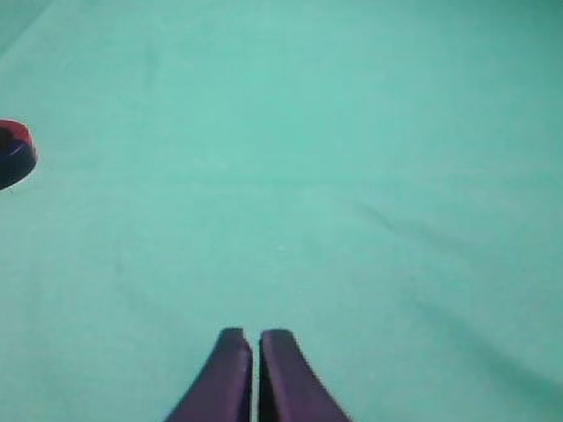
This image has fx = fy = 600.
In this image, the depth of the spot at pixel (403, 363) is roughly 11.0 in.
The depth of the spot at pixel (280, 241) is 13.3 in.
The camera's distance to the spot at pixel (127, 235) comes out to 13.6 in.
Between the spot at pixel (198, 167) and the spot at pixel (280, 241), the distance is 3.5 in.
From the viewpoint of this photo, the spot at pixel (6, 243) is 13.5 in away.
